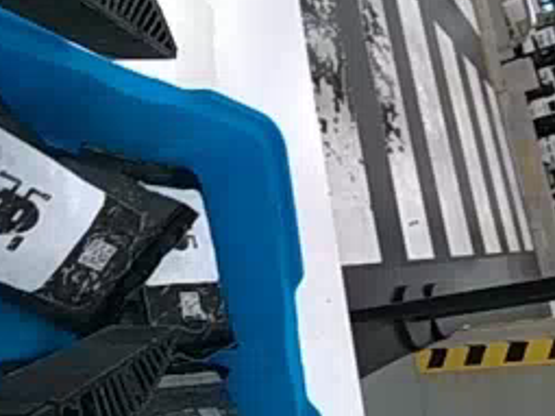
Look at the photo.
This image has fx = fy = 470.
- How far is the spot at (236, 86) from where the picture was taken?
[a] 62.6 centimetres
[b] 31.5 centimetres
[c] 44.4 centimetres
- c
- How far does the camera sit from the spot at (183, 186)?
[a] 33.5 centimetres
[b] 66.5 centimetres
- a
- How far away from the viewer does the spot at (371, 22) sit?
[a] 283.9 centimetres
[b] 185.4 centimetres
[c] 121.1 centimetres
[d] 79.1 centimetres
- a
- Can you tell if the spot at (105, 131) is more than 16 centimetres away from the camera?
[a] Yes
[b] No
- a
